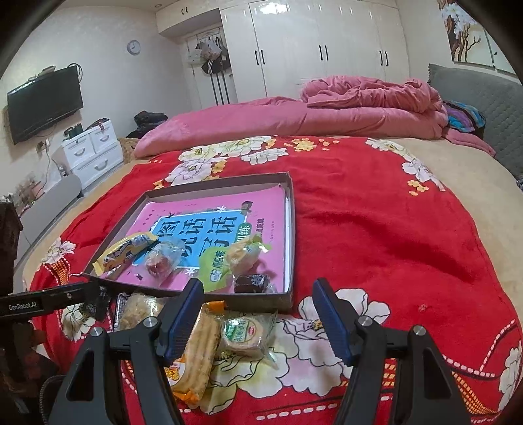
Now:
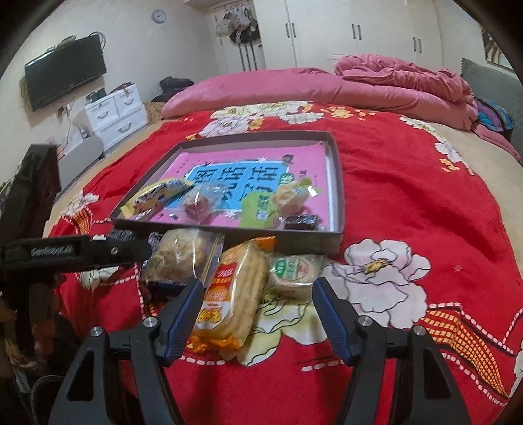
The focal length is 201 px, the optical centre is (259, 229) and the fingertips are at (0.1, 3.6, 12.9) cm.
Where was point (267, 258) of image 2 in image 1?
[219, 320]
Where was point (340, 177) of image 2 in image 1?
[292, 227]
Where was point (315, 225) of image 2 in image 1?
[264, 286]
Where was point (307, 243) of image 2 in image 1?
[257, 303]
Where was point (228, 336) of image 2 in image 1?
[187, 391]
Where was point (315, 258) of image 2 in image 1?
[264, 318]
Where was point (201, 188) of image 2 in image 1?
[161, 248]
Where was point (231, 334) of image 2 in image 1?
[189, 390]
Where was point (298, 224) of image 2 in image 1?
[247, 285]
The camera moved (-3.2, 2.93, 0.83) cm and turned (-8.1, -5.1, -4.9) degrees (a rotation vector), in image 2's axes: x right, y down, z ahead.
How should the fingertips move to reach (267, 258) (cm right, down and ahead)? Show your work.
In image 1: (219, 320)
Lens distortion: too large to triangulate
Depth by eye ≈ 16.0 cm
Right of the camera = (x - centre x) × depth / focal length = (267 - 259) × 16.0 / 201 = 0.6 cm
Down from the camera = (y - centre y) × depth / focal length = (258 - 229) × 16.0 / 201 = 2.3 cm
Offset = (right, down, depth) - fingertips = (0.6, 2.3, 16.0) - (0.1, 3.6, 12.9) = (0.5, -1.3, 3.1) cm
Would closing now pinch that exact spot? no
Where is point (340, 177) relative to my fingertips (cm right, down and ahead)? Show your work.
In image 1: (292, 227)
Lens distortion: too large to triangulate
Depth by eye ≈ 20.5 cm
Right of the camera ≈ 8.9 cm
Down from the camera ≈ -5.7 cm
Offset = (right, down, depth) - fingertips = (8.9, -5.7, 20.5) - (0.1, 3.6, 12.9) = (8.8, -9.3, 7.6) cm
Would closing now pinch that exact spot? no
